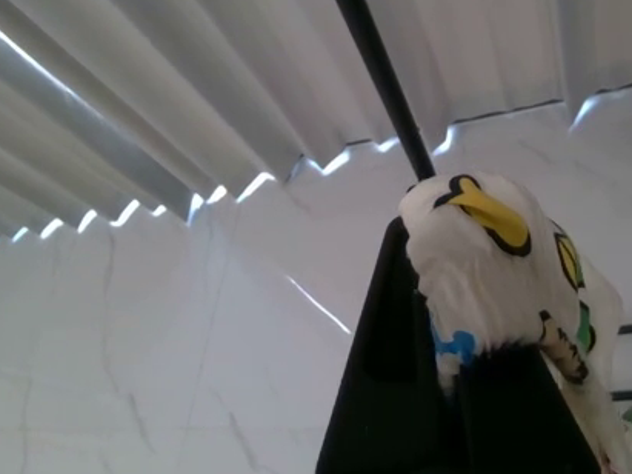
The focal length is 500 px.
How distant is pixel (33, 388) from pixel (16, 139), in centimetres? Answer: ~82 cm
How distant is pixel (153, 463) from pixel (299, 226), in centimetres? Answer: ~78 cm
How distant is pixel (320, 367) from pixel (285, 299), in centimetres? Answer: ~25 cm
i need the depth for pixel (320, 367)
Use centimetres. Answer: ~133 cm
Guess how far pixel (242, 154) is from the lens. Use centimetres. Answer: ~167 cm
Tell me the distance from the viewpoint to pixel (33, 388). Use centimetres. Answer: ~178 cm
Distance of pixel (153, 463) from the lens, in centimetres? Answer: ~141 cm
